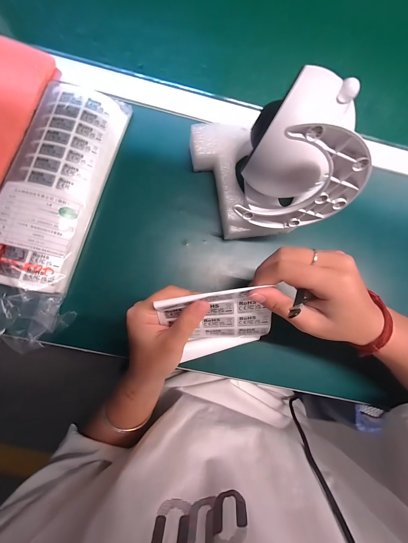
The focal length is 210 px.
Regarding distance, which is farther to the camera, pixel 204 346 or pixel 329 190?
pixel 204 346

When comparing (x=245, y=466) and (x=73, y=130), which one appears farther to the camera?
(x=73, y=130)

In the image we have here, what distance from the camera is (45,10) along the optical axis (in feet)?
2.536

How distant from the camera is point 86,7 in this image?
828 millimetres

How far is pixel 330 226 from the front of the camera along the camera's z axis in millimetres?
463

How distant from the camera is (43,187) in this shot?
0.835 ft

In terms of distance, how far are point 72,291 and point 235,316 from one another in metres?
0.210

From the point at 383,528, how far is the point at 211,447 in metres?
0.143

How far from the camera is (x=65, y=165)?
0.863 ft

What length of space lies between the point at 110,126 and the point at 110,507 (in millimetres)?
404

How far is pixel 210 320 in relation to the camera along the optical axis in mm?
212

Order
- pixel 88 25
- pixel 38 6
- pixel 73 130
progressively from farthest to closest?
pixel 88 25 > pixel 38 6 > pixel 73 130

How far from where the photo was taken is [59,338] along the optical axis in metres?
0.270

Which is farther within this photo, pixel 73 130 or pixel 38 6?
pixel 38 6

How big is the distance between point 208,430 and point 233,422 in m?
0.033

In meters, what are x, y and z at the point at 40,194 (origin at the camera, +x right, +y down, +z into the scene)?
(-0.192, -0.090, 0.251)

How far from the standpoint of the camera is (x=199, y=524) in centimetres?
16.8

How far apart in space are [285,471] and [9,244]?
373mm

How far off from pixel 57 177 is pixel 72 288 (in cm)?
13.7

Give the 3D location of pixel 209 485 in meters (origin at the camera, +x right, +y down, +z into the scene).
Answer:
(0.005, 0.195, 0.194)

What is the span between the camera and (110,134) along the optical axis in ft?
0.938

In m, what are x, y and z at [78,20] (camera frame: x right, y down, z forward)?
(-0.499, -0.998, 0.848)

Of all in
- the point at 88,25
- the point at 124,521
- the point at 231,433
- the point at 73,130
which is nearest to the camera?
the point at 124,521
